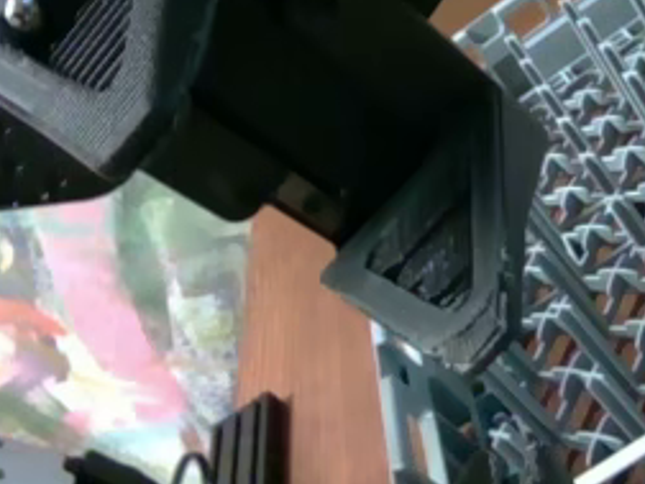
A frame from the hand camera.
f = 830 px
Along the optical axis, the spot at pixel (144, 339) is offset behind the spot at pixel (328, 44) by 95.1 centimetres.
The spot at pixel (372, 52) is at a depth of 19.3 centimetres.
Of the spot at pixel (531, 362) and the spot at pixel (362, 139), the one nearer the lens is the spot at pixel (362, 139).
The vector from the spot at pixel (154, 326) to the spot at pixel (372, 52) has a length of 97.5 centimetres.
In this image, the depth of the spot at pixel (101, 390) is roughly 118.5 centimetres.
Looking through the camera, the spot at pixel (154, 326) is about 113.2 centimetres away.
